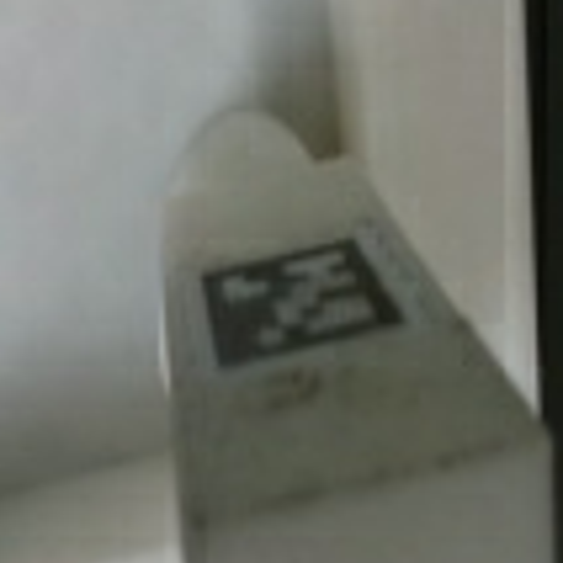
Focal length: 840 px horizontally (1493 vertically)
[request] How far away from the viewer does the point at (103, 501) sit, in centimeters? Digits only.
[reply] 15.3
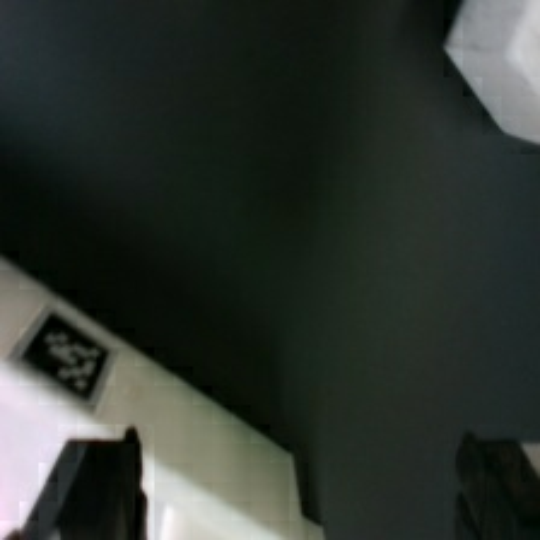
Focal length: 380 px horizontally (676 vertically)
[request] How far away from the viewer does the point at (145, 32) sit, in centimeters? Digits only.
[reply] 12.1
